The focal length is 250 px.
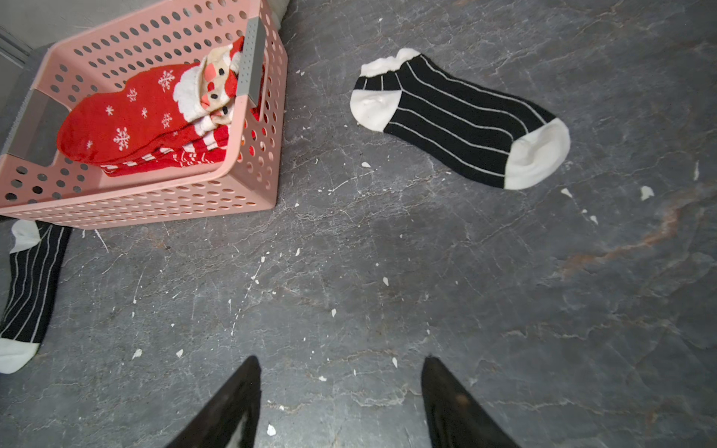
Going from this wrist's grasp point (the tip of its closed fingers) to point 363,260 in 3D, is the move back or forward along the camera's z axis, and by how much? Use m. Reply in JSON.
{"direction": "forward", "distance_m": 0.123}

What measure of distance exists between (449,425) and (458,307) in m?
0.128

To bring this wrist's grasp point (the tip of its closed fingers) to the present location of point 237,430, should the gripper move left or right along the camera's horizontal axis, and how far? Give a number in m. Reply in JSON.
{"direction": "left", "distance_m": 0.028}

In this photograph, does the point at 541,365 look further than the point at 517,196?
No

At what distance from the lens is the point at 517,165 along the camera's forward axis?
0.194 metres

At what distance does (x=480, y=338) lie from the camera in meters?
0.182

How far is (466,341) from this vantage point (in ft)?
0.600

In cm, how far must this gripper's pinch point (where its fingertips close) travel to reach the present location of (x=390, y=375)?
11.4

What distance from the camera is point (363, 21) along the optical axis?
0.984ft

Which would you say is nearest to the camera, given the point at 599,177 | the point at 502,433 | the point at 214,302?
the point at 502,433

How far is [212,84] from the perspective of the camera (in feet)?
0.788

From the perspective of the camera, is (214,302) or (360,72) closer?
(214,302)

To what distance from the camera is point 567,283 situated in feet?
0.584

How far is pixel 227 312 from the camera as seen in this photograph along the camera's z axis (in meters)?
0.237

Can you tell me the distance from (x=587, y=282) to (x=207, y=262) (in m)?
0.322

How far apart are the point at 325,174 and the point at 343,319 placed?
130 mm

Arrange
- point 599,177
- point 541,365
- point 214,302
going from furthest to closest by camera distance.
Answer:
point 214,302
point 599,177
point 541,365

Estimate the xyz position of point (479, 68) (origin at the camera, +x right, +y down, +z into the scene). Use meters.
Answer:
(0.131, -0.141, 0.243)

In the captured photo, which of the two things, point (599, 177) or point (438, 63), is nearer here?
point (599, 177)

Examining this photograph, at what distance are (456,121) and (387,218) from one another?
0.344ft

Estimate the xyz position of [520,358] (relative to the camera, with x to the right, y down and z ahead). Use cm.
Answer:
(12.1, 8.6, 17.3)

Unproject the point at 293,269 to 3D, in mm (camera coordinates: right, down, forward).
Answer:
(-48, 39, 232)

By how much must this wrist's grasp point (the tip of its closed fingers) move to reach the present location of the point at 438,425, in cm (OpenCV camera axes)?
(3.0, 1.0, -1.3)

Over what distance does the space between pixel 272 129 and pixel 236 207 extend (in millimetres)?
82

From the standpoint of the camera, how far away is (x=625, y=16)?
222mm

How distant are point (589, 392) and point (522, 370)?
37 mm

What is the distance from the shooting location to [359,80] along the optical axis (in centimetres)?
26.8
